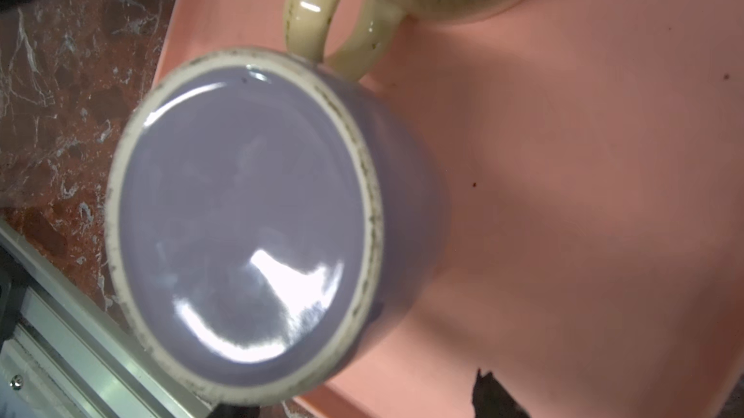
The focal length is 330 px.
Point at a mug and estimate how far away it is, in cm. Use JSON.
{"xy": [276, 214], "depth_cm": 6.9}
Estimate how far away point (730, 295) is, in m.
0.110
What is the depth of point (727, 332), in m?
0.108
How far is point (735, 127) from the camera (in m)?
0.111
